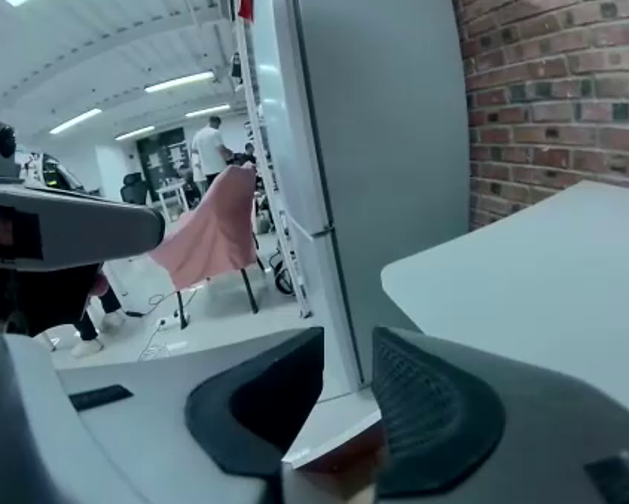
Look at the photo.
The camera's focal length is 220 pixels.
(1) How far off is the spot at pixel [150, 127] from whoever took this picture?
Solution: 3.358 meters.
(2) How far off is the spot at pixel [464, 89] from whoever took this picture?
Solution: 0.458 meters.
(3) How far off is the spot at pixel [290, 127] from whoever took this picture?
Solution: 0.399 meters.
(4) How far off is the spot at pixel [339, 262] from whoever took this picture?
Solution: 0.558 meters.
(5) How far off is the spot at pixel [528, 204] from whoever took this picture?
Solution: 0.468 meters.
